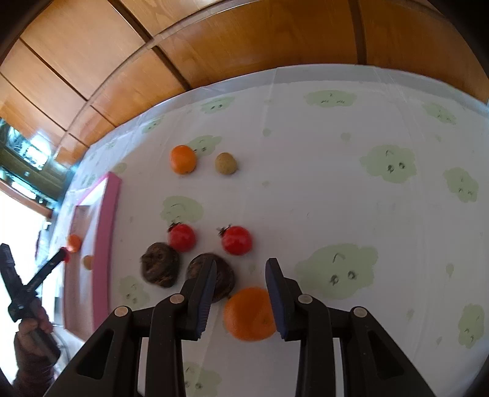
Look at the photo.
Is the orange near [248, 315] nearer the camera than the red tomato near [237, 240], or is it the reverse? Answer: The orange.
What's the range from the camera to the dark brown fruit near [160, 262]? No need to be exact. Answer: I'd say 17 centimeters.
